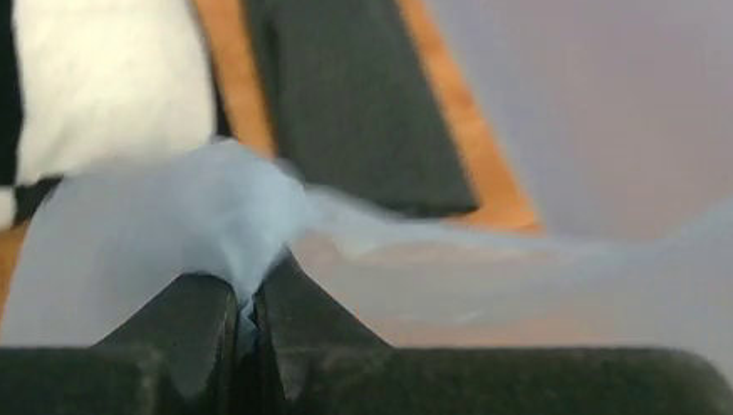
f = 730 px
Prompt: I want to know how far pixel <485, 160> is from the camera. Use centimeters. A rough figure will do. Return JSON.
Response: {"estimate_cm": 88}

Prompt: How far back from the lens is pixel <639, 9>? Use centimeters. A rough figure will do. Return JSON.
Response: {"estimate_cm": 81}

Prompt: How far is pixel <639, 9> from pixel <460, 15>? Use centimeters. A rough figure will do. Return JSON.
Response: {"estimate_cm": 24}

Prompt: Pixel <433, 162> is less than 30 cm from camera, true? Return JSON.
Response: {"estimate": false}

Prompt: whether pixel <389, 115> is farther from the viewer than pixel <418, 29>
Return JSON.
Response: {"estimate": false}

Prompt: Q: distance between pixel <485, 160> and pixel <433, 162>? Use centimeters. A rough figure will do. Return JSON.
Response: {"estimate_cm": 12}

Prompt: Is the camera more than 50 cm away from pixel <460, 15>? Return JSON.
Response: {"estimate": true}

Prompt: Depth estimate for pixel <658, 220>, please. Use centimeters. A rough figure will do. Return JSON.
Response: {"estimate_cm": 86}

